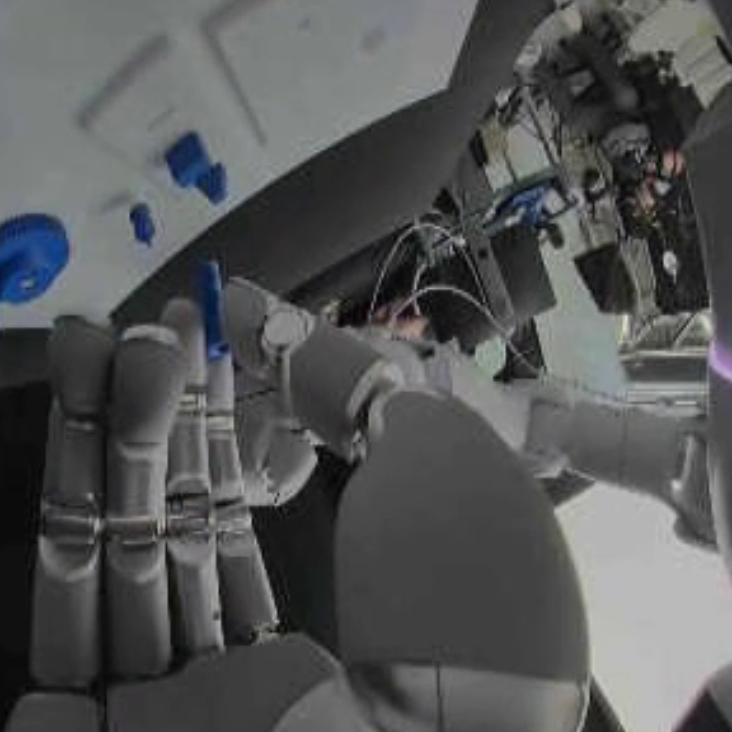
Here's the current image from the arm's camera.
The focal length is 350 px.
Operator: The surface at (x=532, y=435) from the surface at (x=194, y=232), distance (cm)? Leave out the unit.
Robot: 45.6
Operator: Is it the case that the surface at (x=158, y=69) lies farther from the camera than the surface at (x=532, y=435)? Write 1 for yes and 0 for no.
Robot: 0
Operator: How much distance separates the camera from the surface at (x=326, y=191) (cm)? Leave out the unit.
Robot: 36.2
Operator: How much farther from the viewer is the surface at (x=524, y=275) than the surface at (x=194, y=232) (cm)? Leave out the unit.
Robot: 101.6
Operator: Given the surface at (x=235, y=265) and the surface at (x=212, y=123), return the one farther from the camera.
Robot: surface at (x=235, y=265)
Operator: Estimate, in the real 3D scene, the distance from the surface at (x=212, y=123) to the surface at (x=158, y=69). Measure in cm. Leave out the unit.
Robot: 5.3
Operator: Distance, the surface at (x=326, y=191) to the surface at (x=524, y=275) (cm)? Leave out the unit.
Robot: 114.1
